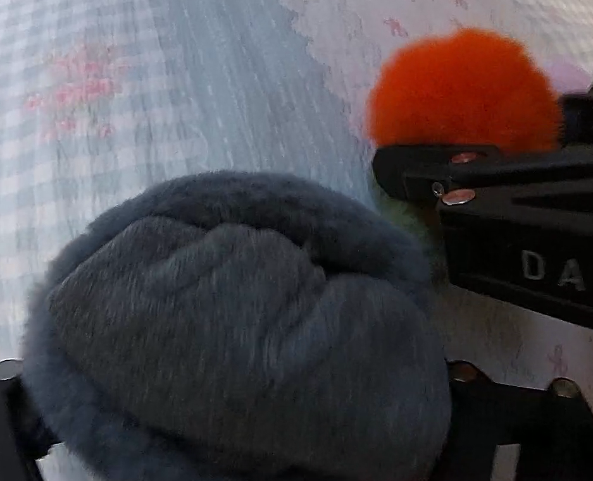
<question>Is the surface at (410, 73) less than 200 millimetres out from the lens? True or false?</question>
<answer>True</answer>
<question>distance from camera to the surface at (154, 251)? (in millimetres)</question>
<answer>65 millimetres</answer>
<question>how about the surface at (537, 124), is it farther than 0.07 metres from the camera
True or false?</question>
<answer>True</answer>
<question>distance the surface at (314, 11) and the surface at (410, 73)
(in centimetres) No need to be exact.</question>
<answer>8 centimetres</answer>
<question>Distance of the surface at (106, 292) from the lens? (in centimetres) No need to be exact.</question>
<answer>6 centimetres</answer>
